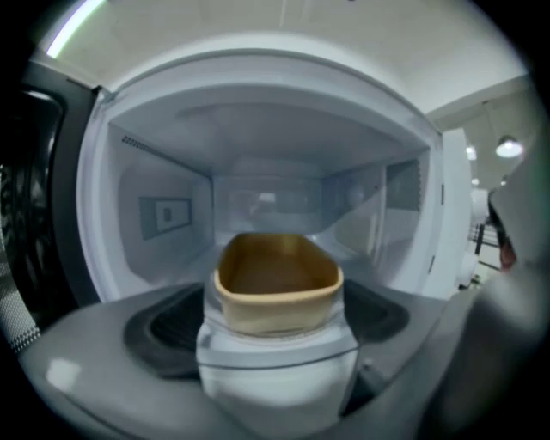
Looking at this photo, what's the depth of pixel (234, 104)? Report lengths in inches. From the look of it, pixel (234, 104) is 2.7in from the camera.
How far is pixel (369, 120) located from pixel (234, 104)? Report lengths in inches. Going straight from pixel (369, 120) to pixel (234, 104) covers 4.1in.
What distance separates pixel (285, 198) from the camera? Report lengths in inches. The scene depth at pixel (285, 198) is 13.7in.
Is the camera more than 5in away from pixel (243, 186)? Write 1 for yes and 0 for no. 1
